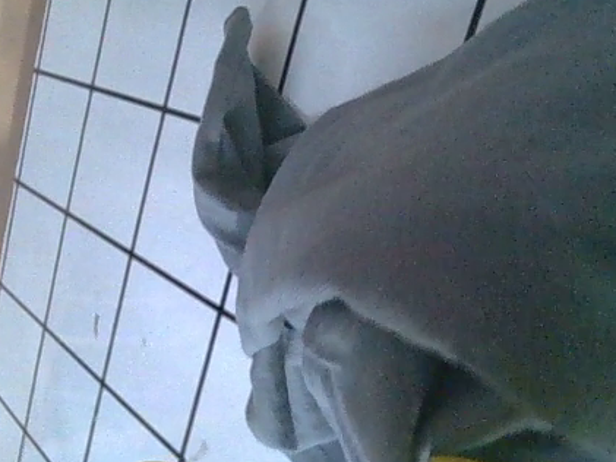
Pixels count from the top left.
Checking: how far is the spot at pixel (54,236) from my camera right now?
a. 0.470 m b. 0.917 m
a.

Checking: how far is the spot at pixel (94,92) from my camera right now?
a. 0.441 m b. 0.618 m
a.

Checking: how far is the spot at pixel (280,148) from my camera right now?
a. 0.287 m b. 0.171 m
a.

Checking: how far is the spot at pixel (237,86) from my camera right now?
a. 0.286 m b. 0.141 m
a.

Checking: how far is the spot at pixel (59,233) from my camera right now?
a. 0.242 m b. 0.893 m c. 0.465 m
c.

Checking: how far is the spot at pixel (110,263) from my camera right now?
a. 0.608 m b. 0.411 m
b.

